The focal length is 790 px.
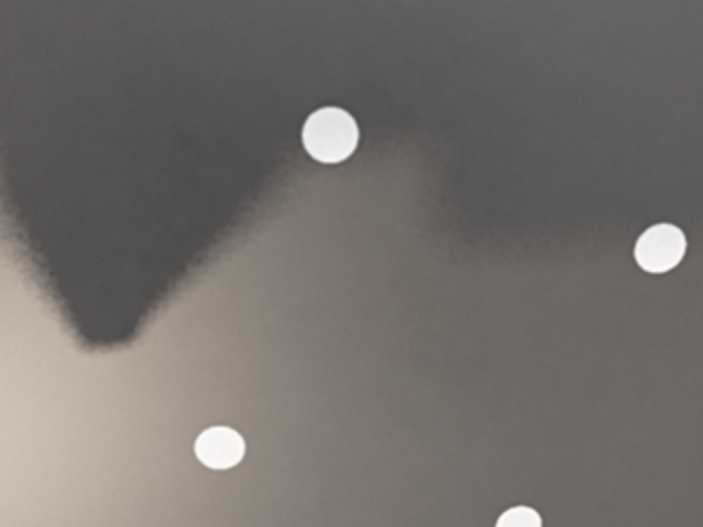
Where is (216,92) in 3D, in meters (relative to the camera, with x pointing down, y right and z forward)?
(-0.022, -0.018, 0.103)

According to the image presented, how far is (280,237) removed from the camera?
0.110 m

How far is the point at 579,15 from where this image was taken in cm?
10.3

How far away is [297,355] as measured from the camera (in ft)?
0.383

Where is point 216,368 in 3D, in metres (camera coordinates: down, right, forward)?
(0.015, -0.020, 0.116)

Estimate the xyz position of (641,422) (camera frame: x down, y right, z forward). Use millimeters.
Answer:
(25, 46, 126)

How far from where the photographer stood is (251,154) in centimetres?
10.6

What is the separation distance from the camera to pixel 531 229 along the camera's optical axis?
11.3 centimetres

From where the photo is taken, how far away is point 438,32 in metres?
0.102

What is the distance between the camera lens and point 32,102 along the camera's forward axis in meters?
0.101

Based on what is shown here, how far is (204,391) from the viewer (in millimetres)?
118

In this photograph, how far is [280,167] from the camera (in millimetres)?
107

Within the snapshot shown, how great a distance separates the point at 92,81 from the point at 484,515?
0.089m
